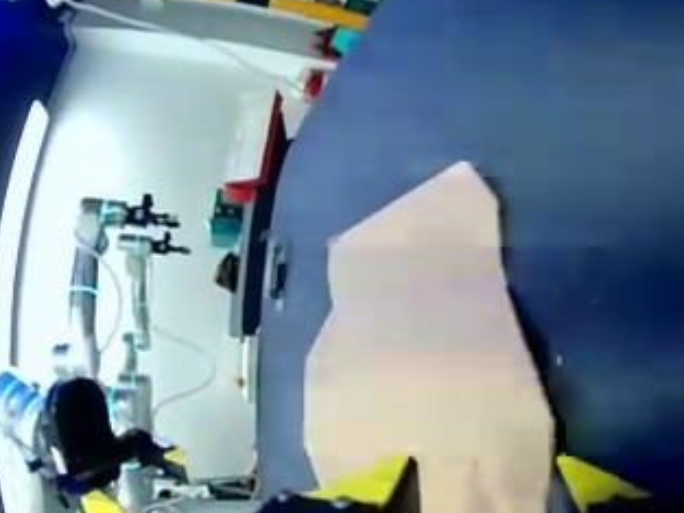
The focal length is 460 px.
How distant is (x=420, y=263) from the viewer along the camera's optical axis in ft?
0.620

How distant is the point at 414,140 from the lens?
22.2cm

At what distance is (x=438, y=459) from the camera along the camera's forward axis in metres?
0.153

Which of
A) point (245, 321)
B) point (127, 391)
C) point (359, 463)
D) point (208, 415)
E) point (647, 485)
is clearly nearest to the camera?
point (647, 485)

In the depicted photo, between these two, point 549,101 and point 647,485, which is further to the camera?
point 549,101

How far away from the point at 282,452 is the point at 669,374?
0.486 m

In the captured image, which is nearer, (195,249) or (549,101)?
(549,101)

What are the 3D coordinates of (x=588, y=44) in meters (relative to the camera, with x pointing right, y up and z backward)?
(0.067, 0.064, -0.109)

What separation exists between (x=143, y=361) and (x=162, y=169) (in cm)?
133.9

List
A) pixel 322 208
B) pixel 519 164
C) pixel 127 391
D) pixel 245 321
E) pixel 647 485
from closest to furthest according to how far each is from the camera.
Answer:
pixel 647 485 → pixel 519 164 → pixel 322 208 → pixel 245 321 → pixel 127 391

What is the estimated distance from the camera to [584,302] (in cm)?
10.0

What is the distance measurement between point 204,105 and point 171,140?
0.361 m

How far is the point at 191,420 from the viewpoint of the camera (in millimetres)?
2974

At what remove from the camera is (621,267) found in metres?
0.090

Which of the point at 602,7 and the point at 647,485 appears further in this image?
the point at 602,7

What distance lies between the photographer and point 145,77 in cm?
317.7

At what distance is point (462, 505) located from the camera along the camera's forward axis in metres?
0.133

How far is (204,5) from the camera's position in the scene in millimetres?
3150

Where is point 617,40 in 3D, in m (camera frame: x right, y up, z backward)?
(0.070, 0.061, -0.098)

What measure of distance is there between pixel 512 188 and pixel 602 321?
0.057 meters

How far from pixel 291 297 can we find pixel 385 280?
0.284 meters

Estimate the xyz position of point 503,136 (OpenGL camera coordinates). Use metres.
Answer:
(0.054, 0.042, -0.146)

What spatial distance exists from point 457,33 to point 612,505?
0.202m
